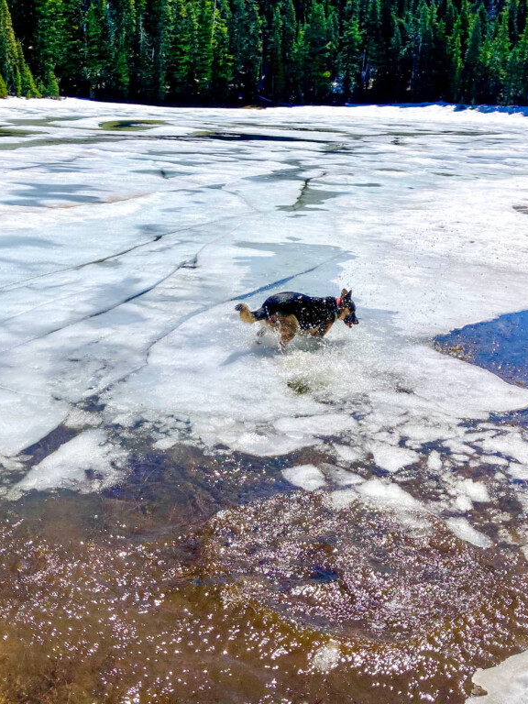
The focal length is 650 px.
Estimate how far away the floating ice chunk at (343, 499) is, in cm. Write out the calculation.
Endpoints: (327, 503), (358, 494)
Physical size ≈ 15.4 cm
Size in pixels = √((358 - 327)² + (503 - 494)²) = 32 px
Distance = focal length · physical size / size in pixels = 650 · 15.4 / 32 = 312.8 cm
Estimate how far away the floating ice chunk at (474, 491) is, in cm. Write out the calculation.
Endpoints: (454, 487), (490, 498)
Physical size ≈ 18.5 cm
Size in pixels = √((490 - 454)² + (498 - 487)²) = 38 px
Distance = focal length · physical size / size in pixels = 650 · 18.5 / 38 = 316.4 cm
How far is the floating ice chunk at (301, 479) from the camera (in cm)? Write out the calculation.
Endpoints: (286, 480), (322, 473)
Physical size ≈ 18.6 cm
Size in pixels = √((322 - 286)² + (480 - 473)²) = 37 px
Distance = focal length · physical size / size in pixels = 650 · 18.6 / 37 = 326.8 cm
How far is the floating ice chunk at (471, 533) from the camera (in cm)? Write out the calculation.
Endpoints: (448, 517), (487, 548)
Physical size ≈ 21.9 cm
Size in pixels = √((487 - 448)² + (548 - 517)²) = 50 px
Distance = focal length · physical size / size in pixels = 650 · 21.9 / 50 = 284.7 cm
